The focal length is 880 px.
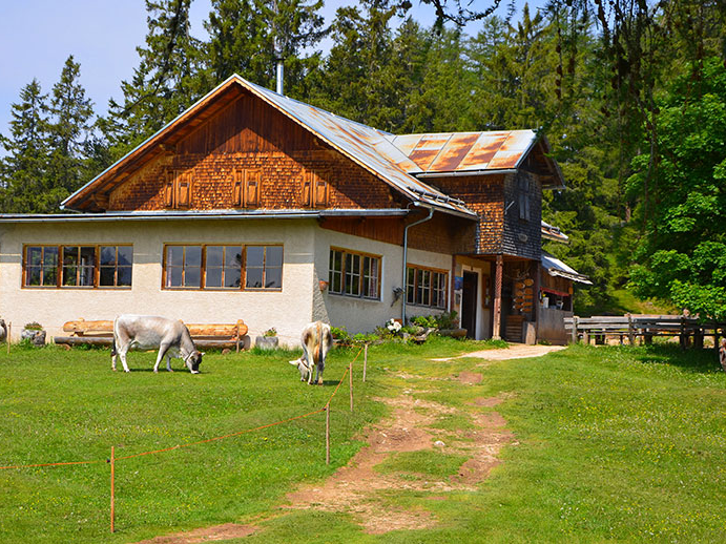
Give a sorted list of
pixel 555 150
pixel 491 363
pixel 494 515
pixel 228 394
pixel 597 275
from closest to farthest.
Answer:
pixel 555 150
pixel 494 515
pixel 228 394
pixel 491 363
pixel 597 275

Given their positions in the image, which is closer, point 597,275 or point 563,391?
point 563,391

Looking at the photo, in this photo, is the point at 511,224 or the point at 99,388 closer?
the point at 99,388

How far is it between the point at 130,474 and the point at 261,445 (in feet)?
8.34

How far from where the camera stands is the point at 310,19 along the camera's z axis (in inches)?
2119

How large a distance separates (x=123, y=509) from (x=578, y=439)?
9139 mm

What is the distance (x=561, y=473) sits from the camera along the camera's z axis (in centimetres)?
1443

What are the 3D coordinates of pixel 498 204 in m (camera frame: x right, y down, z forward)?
(4.99, -2.49, 32.34)

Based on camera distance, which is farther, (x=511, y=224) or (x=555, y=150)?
(x=511, y=224)

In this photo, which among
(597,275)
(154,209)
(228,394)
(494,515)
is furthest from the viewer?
(597,275)

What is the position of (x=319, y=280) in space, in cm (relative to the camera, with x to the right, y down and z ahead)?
(-134, 28, 2733)

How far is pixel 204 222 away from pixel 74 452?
15.2 m

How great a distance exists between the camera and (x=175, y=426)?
15953 mm

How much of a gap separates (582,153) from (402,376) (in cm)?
3112

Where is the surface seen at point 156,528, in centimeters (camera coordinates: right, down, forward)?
(-258, 321, 1098)

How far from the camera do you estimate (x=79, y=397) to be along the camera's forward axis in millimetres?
17969

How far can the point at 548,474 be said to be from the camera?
14.3 m

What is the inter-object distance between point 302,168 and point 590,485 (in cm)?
1870

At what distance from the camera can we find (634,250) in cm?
2638

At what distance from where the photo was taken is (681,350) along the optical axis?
2927 centimetres

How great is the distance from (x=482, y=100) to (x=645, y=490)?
3960cm

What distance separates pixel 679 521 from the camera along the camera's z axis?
1202cm

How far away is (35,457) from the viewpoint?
1373 cm
